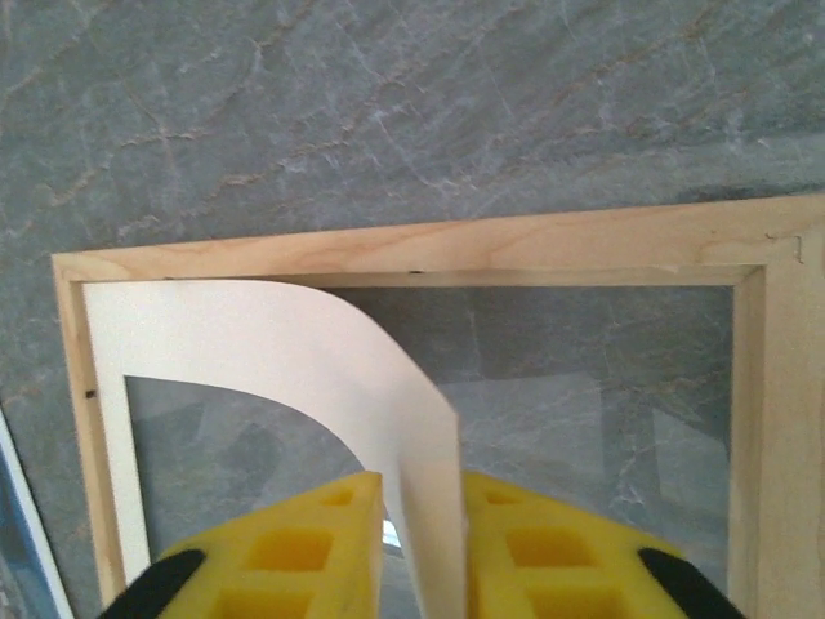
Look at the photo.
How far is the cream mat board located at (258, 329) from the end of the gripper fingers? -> Approximately 5.0 inches
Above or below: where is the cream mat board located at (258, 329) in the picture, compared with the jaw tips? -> Above
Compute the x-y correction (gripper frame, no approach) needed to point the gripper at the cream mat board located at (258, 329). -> 2.5 inches to the left, then 0.9 inches down
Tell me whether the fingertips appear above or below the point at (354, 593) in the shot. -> Above
